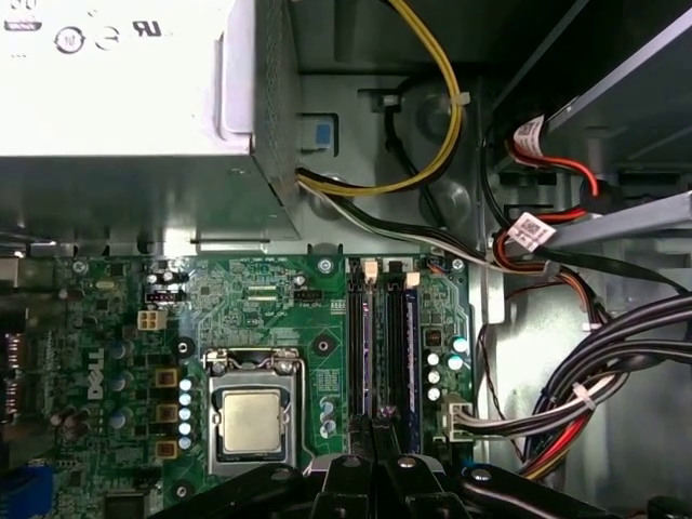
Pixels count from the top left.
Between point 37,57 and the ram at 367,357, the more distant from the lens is the ram at 367,357.
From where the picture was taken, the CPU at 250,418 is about 22cm away.
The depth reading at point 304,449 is 23cm.
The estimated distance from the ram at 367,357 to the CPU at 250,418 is 7cm.
